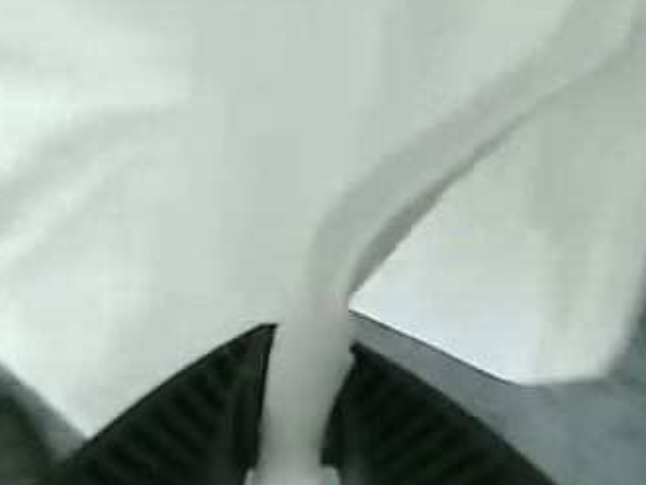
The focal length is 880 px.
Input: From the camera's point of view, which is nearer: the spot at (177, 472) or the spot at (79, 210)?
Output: The spot at (177, 472).
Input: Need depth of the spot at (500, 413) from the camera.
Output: 23.4 cm.
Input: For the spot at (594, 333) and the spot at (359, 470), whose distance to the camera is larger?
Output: The spot at (594, 333).
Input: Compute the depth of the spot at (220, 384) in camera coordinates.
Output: 11.8 cm.
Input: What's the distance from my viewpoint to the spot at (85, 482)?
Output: 9.8 cm.
